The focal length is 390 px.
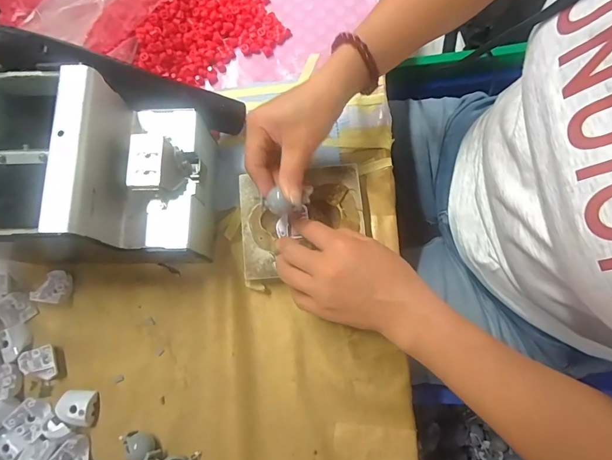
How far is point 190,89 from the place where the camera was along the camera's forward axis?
0.353 m

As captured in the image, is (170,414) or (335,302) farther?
(170,414)

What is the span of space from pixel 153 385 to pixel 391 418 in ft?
0.739

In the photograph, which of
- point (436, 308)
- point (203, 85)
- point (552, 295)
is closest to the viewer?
point (436, 308)

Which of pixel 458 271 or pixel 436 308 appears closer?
pixel 436 308

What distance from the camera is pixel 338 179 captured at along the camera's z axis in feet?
1.219

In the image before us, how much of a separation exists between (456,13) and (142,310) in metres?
0.393

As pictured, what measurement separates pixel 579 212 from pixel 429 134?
0.330m

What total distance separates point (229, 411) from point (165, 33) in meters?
0.402

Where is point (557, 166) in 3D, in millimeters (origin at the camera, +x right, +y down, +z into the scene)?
(137, -34, 213)

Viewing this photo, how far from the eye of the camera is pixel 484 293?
43.4 centimetres

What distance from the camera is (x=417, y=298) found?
28.2cm

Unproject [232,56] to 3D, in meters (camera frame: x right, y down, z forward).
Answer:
(-0.082, -0.194, 0.435)

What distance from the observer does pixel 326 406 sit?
35.4cm

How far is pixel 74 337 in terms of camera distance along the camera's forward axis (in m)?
0.385

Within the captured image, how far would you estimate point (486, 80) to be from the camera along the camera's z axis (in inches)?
29.23

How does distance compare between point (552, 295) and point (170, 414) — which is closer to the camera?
point (552, 295)

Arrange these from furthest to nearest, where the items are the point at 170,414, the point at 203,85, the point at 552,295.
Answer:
the point at 203,85, the point at 170,414, the point at 552,295

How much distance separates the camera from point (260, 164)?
1.059ft

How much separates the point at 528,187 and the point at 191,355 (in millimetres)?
326

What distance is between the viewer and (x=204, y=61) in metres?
0.427

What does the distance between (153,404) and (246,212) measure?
202mm

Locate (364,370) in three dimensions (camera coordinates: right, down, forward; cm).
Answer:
(5.4, 13.1, 35.8)
